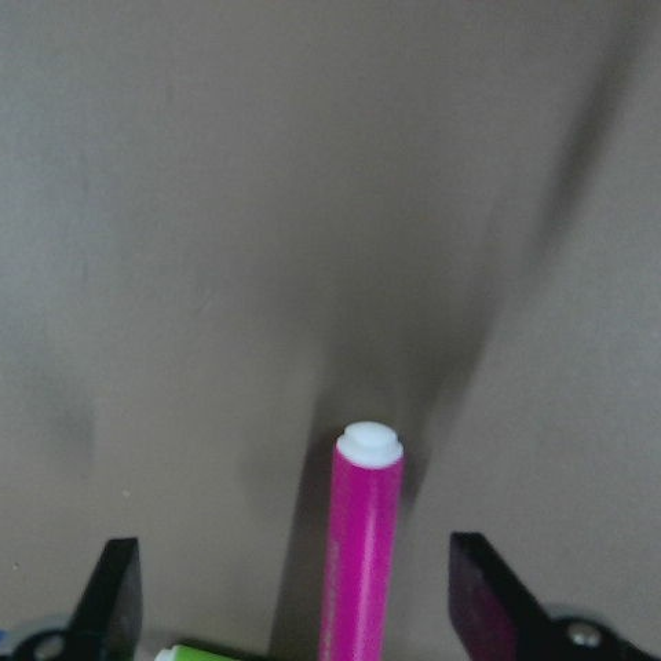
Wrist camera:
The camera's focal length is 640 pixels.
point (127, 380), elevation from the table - 0.0 cm
